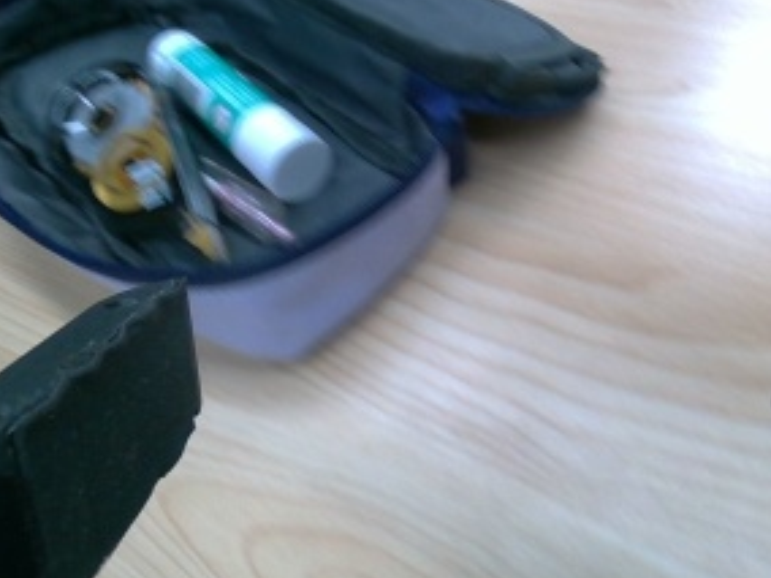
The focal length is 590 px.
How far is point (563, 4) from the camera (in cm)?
29.1
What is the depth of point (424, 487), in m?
0.162
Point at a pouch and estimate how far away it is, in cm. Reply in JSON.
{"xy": [386, 50], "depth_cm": 20.6}
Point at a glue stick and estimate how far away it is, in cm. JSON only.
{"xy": [270, 142], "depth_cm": 20.1}
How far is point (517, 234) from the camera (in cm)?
20.8
